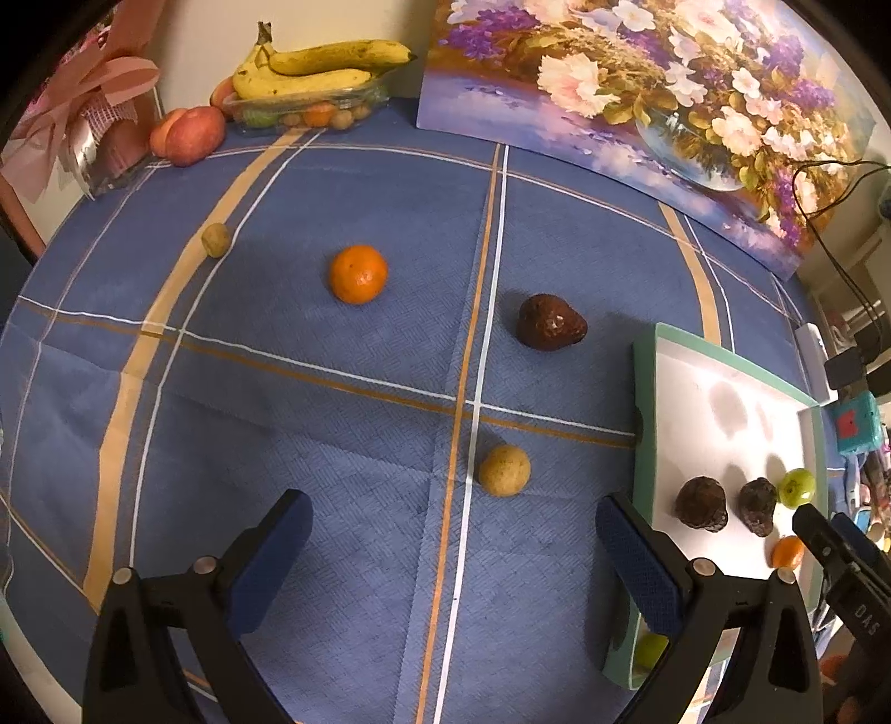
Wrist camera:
**Question:** gripper aperture needed for the small round tan fruit at pixel <505, 471>? Measure in centimeters.
**Answer:** Roughly 2.4cm.

**Question:** Compute the depth of the small round tan fruit at pixel <505, 471> in camera coordinates. Measure in centimeters.
**Answer:** Roughly 15.8cm.

